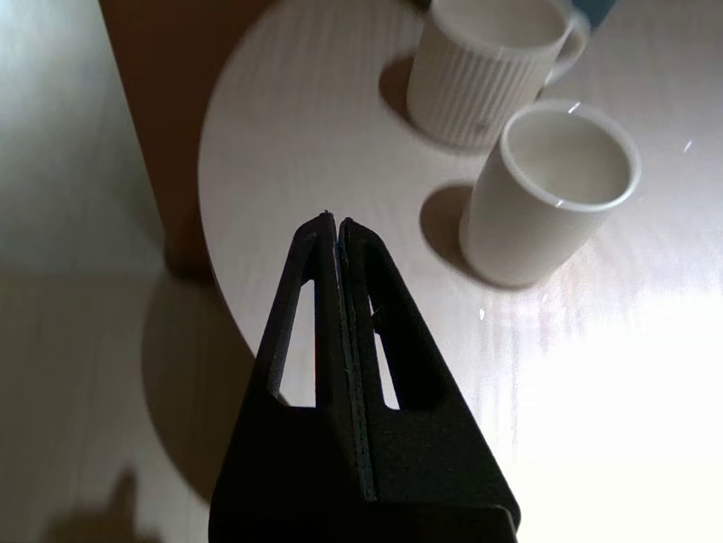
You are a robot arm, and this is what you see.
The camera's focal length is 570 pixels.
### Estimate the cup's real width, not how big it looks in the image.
~2.9 inches

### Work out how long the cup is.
~4.5 inches

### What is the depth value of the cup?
~11.6 inches

